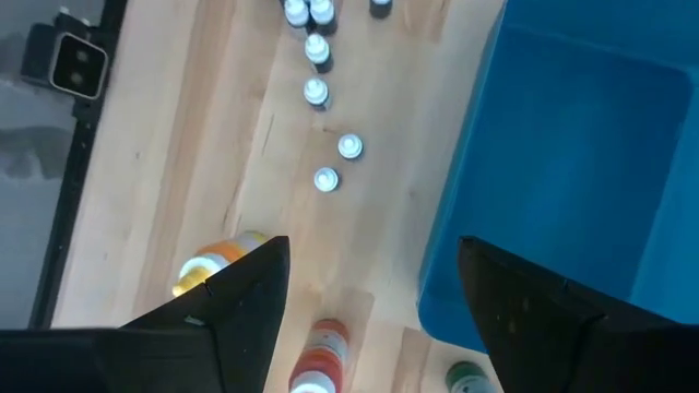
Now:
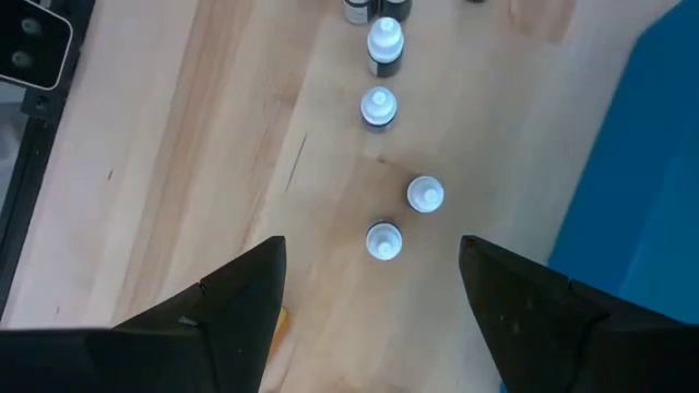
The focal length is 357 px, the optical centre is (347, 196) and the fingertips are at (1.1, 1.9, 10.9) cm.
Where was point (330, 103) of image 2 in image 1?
[288, 93]
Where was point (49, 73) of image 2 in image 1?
[93, 87]
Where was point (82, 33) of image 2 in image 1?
[111, 57]
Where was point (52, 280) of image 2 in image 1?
[100, 235]
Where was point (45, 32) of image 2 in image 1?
[89, 59]
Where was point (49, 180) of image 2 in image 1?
[94, 164]
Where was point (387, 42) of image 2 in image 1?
[316, 50]
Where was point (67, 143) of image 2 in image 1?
[105, 137]
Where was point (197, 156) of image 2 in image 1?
[198, 138]
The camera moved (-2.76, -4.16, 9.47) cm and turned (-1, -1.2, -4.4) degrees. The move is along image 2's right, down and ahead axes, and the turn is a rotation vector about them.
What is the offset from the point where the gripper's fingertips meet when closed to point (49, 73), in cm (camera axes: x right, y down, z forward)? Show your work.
Match in image 1: (93, 87)
Lens distortion: small
Without the rotation = (93, 87) rotated by (1, 1.2, 4.4) degrees = (112, 63)
Parallax in x = 112 − 49 = 63 px
Pixels from centre = 112 − 347 = -235 px
Depth = (focal length × move right − pixels from centre × move ahead) ÷ parallax = (357 × (-2.76) − (-235) × 9.47) ÷ 63 = (-985.32 − (-2225.45)) ÷ 63 = 1240.13 ÷ 63 = 19.7 cm
Right of the camera ≈ -16.7 cm
Down from the camera ≈ -6.8 cm
Offset = (right, down, depth) − fingertips = (-16.7, -6.8, 19.7) − (1.1, 1.9, 10.9) = (-17.8, -8.7, 8.8) cm
Between the fingers? no
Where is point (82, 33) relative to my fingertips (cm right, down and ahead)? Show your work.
Match in image 1: (111, 57)
Lens distortion: small
Without the rotation = (111, 57) rotated by (1, 1.2, 4.4) degrees = (131, 34)
Parallax in x = 131 − 82 = 49 px
Pixels from centre = 131 − 347 = -216 px
Depth = (focal length × move right − pixels from centre × move ahead) ÷ parallax = (357 × (-2.76) − (-216) × 9.47) ÷ 49 = (-985.32 − (-2045.52)) ÷ 49 = 1060.2 ÷ 49 = 21.6 cm
Right of the camera ≈ -16.3 cm
Down from the camera ≈ -10.0 cm
Offset = (right, down, depth) − fingertips = (-16.3, -10.0, 21.6) − (1.1, 1.9, 10.9) = (-17.4, -11.9, 10.7) cm
Between the fingers? no
